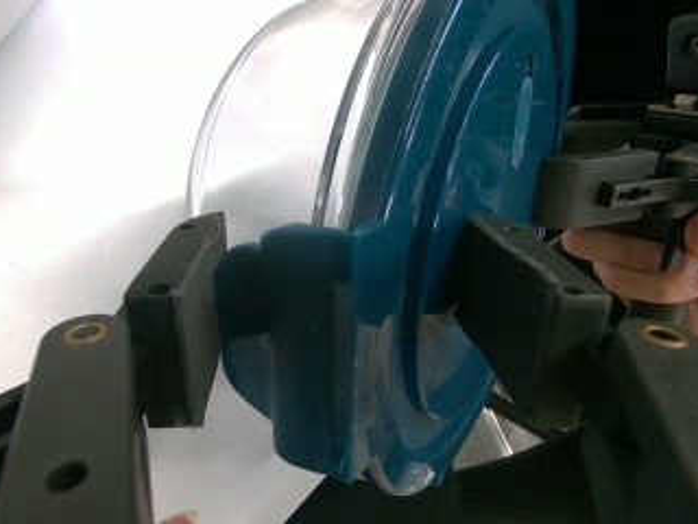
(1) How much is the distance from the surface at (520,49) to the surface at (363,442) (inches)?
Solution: 4.0 inches
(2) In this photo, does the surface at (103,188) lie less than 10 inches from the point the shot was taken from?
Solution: yes
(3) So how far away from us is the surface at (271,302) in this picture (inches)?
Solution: 3.5 inches
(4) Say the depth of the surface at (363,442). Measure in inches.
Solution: 3.8 inches
